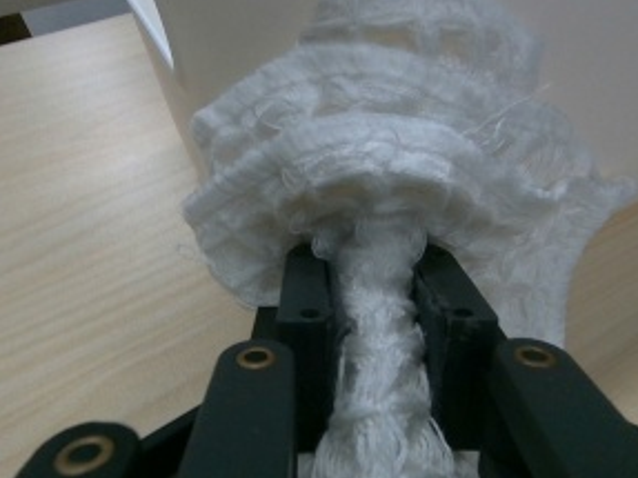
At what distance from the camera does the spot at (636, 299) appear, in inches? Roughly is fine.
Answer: It's roughly 7 in from the lens.
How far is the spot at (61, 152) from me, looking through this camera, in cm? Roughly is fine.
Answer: It's about 26 cm away.
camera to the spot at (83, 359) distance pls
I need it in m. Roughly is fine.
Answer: The spot at (83, 359) sits about 0.17 m away.
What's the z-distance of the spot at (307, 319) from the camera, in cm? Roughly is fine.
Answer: Roughly 8 cm.
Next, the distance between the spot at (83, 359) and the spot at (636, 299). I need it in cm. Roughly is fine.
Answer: I get 20 cm.
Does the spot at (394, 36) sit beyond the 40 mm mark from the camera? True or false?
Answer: true
